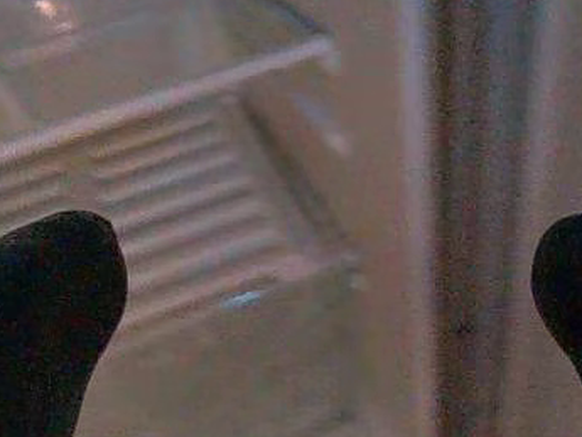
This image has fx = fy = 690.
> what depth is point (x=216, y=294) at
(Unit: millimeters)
It's roughly 470 mm from the lens.
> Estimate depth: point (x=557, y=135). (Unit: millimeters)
The camera is 307 mm from point (x=557, y=135).
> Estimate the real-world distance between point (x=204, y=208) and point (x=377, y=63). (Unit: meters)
0.216 m or so.
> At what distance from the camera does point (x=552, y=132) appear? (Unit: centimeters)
About 31.0 cm from the camera.
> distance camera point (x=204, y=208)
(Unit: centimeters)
Approximately 52.9 cm.
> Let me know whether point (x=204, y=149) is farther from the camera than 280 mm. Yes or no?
yes
